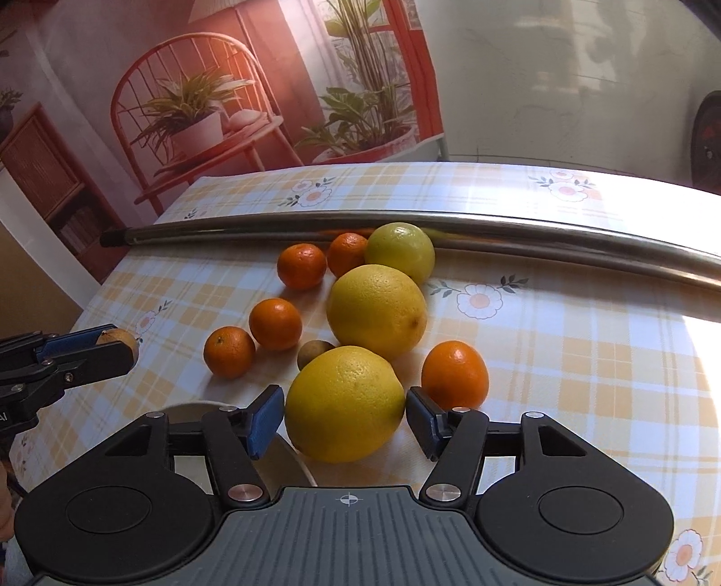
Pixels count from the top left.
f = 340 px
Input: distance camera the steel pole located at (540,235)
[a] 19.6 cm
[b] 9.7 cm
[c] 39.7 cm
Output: [a]
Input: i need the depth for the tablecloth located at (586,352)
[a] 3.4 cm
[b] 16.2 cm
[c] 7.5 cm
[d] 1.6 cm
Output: [b]
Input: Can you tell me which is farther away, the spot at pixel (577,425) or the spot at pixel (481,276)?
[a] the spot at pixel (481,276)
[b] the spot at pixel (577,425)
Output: [a]
